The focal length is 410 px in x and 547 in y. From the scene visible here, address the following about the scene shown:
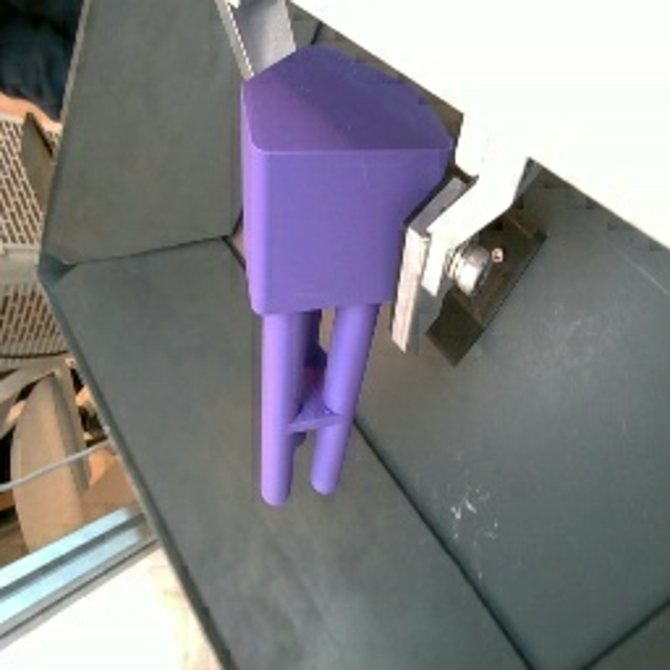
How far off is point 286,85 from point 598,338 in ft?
1.025

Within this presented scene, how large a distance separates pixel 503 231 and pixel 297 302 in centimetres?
28.3

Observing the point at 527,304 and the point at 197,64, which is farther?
the point at 197,64

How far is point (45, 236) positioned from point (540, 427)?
587 mm

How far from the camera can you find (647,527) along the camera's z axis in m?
0.317

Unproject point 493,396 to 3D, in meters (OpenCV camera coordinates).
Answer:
(0.152, 0.042, 0.372)

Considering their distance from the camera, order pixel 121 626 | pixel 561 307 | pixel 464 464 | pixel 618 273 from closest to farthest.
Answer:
pixel 618 273, pixel 561 307, pixel 464 464, pixel 121 626

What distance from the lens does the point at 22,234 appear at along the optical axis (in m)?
1.650

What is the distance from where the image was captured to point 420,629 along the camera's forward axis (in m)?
0.376

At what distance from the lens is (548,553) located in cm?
35.7

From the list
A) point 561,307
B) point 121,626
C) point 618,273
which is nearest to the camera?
point 618,273

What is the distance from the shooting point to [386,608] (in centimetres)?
38.2

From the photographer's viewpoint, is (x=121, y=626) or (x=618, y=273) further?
(x=121, y=626)

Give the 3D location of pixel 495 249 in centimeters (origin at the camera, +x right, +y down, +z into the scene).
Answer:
(14.5, -5.5, 35.0)

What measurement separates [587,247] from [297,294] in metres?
0.300

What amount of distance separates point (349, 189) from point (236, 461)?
1.200 feet

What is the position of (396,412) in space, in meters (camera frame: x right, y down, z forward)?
(0.072, 0.061, 0.426)

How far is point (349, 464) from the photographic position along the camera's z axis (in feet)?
1.404

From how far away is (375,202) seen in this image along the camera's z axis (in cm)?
11.0

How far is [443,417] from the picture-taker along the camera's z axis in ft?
1.311

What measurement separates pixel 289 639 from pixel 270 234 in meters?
0.354

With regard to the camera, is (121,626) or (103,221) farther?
(103,221)

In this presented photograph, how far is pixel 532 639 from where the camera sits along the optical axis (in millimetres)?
369
